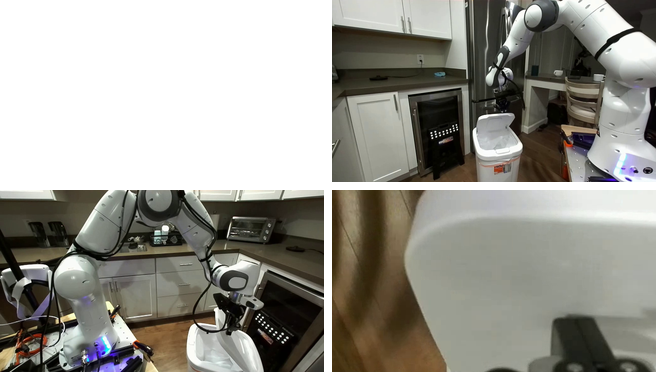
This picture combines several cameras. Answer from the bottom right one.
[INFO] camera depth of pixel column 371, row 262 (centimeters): 101.0
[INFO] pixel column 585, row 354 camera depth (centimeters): 13.7
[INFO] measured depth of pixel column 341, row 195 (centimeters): 98.8
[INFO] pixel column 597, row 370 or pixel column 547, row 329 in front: pixel column 597, row 370
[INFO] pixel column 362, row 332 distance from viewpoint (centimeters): 105.5
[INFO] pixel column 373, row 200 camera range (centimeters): 97.7
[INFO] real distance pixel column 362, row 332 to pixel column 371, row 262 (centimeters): 16.9
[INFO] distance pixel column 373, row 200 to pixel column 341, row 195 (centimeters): 7.1
